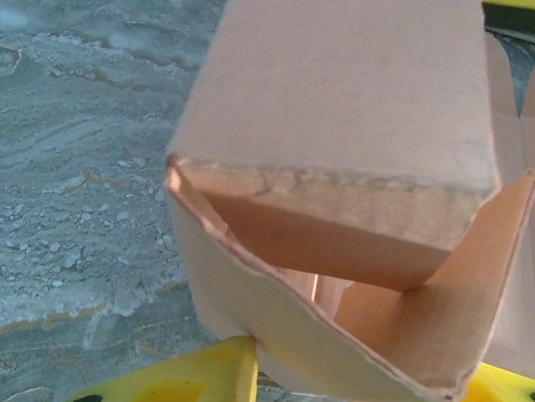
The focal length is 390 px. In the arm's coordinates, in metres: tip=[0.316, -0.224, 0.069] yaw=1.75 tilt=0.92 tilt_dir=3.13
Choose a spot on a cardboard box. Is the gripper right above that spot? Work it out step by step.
Cardboard box: at (349, 226)
Where the gripper would land: (276, 369)
Error right in the image ≈ -0.008 m, after correcting for the viewing angle (in raw pixels, the point is right of the landing spot)
Error up in the image ≈ 0.012 m
Image right, in the arm's axes = (cos(yaw), sin(yaw)) = (cos(1.75), sin(1.75)) = (-0.178, 0.984)
Image up, in the arm's axes = (-sin(yaw), cos(yaw)) = (-0.984, -0.178)
Move = error right × image right + error up × image up = -0.008 × (-0.178, 0.984) + 0.012 × (-0.984, -0.178) = (-0.010, -0.010) m
Target = tip + move = (0.316, -0.224) + (-0.010, -0.010) = (0.306, -0.234) m
Distance to move = √((-0.010)² + (-0.010)²) = 0.014 m
Lined up (within 0.02 m)? 0.014 < 0.02, so yes
